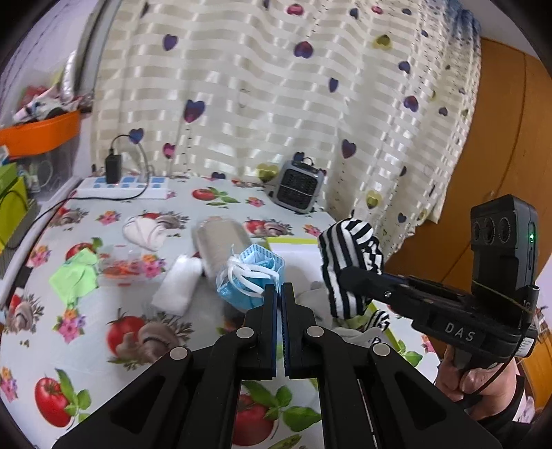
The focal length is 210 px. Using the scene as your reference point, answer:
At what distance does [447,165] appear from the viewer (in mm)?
696

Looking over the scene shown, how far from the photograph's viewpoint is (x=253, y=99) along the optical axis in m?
0.493

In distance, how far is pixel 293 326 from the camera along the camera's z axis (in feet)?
0.277

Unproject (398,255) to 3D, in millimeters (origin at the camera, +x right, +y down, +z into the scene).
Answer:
(669, 113, 1017)

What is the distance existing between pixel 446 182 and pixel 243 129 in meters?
0.937

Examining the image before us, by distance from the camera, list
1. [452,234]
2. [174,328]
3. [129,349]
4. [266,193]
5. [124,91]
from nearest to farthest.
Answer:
[129,349], [174,328], [124,91], [266,193], [452,234]

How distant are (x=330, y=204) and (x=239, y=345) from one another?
2.521 feet

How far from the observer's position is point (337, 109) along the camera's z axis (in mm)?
585

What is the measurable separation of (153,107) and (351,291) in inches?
23.14

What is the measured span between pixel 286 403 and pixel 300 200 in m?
0.487

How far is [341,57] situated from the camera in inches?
18.08

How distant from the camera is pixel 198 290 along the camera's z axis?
29.6 centimetres

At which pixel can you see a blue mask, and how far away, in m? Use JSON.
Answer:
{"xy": [250, 280], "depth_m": 0.131}

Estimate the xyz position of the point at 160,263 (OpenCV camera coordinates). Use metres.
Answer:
(-0.187, 0.047, 0.309)

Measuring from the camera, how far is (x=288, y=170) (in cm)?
54.6

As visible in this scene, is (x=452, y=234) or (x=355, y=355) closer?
(x=355, y=355)

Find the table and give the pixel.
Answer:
(86,332)

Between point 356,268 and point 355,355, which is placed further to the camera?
point 356,268

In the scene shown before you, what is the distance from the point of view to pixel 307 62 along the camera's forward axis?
46.7 centimetres
